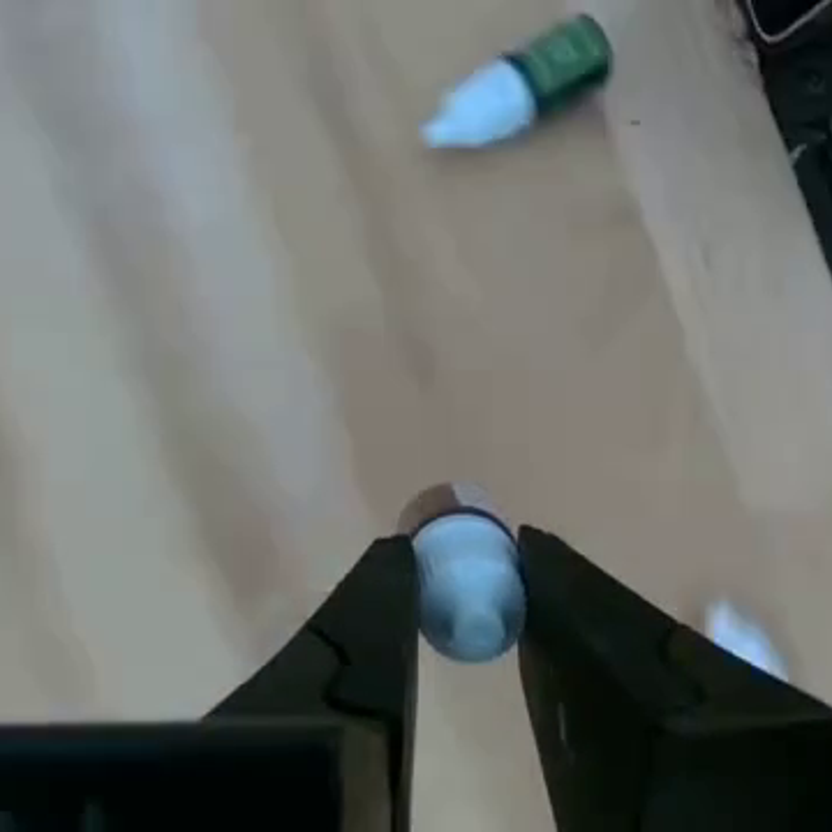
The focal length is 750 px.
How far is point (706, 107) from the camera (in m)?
0.197
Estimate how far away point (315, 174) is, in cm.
19.1
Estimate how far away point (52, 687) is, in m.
0.189
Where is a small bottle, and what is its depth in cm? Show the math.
Position in the image: (537, 79)
Endpoints: (425, 142), (606, 40)
Span in the image = √((606 - 425)² + (142 - 40)²) = 208 px
Real span ≈ 4.9 cm
Depth = focal length × real span / span in the image = 750 × 4.9 / 208 = 17.7 cm
